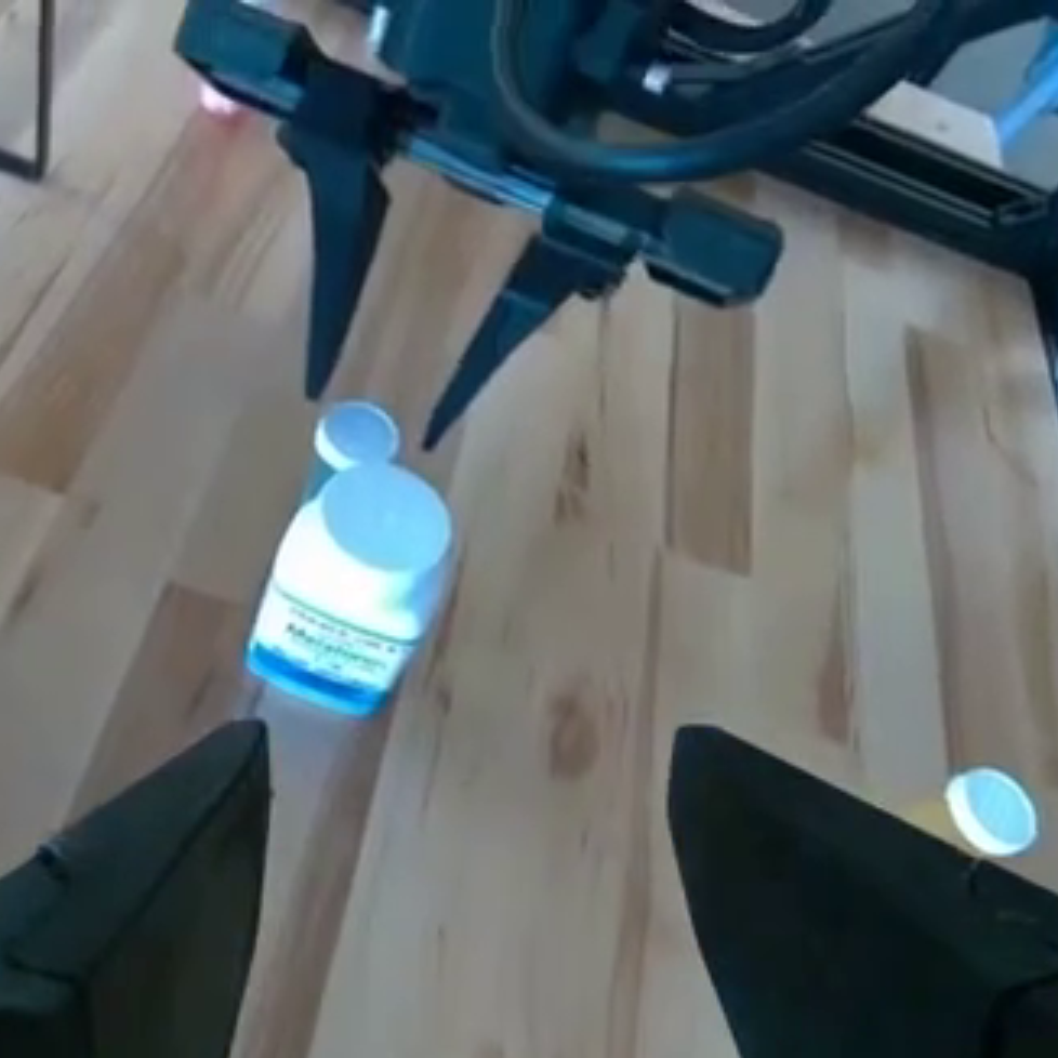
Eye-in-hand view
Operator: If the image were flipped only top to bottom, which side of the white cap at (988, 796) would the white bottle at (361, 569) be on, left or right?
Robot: left
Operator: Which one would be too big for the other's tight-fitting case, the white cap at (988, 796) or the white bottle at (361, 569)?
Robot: the white bottle
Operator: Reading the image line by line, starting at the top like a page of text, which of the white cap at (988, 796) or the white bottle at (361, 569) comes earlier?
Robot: the white bottle
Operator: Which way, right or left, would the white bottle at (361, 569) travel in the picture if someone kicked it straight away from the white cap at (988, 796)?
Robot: left
